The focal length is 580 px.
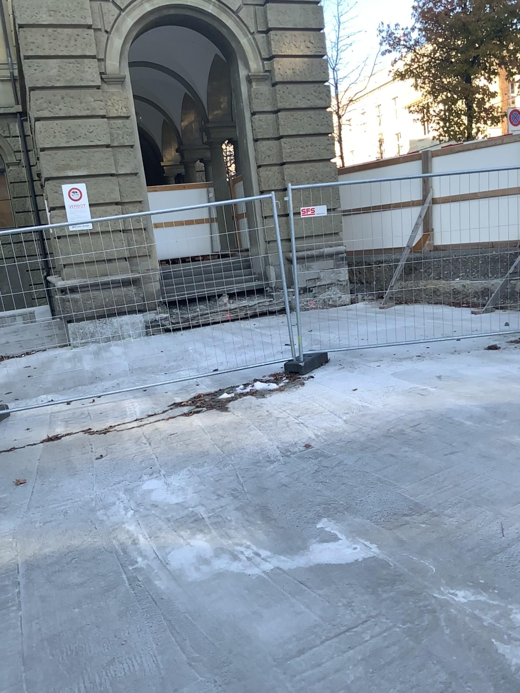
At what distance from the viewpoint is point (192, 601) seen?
253cm

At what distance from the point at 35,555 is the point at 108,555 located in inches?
17.9

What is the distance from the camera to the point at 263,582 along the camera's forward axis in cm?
260

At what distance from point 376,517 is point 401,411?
5.38ft

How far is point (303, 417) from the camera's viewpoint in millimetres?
4770

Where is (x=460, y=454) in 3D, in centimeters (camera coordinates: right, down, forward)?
(127, 73, 361)

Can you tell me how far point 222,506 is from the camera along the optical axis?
3414 millimetres

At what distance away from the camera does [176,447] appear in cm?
455

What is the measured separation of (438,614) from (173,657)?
1.03m

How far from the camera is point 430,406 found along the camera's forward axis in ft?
15.0

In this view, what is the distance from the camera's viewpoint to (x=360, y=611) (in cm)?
231

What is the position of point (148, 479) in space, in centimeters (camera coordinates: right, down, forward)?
(-76, 97, 396)

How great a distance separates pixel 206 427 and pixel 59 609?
2403mm

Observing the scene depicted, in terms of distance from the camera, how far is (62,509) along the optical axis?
368 cm

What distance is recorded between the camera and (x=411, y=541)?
274cm

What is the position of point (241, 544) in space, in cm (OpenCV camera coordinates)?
(-9, 105, 295)

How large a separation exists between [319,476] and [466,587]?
1.36 m
